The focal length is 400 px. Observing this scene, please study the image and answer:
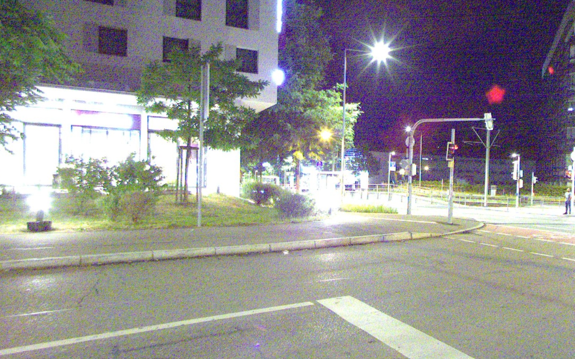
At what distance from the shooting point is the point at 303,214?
12045mm

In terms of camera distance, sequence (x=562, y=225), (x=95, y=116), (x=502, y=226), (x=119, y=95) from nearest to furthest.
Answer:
(x=502, y=226), (x=562, y=225), (x=119, y=95), (x=95, y=116)

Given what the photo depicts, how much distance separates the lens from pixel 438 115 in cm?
2254

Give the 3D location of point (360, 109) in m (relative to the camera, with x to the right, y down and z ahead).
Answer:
(6.47, -5.97, 34.82)

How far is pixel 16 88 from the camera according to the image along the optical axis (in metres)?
10.9

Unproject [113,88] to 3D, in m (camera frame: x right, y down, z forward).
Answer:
(-7.06, -3.58, 17.06)

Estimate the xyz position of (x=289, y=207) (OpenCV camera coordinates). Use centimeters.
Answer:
(8, 82, 1232)

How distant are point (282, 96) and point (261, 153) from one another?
39.5ft

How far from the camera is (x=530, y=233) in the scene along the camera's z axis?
11.4 metres

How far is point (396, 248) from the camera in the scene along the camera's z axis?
834 centimetres

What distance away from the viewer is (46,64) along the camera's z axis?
9345mm

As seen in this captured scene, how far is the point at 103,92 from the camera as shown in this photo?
1788 centimetres

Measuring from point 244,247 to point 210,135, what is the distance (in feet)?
21.6

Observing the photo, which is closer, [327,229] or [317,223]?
[327,229]

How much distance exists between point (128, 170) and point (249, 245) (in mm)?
5508

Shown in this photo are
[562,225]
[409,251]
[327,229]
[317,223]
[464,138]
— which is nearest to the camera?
[409,251]

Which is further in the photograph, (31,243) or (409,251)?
(409,251)

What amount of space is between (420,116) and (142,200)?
55.1 ft

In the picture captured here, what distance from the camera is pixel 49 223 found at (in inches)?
353

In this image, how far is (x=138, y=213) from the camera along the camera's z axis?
9839 mm

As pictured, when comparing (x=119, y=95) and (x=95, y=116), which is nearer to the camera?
(x=119, y=95)

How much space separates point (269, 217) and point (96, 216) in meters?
4.37

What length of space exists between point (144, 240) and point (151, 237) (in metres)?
0.25
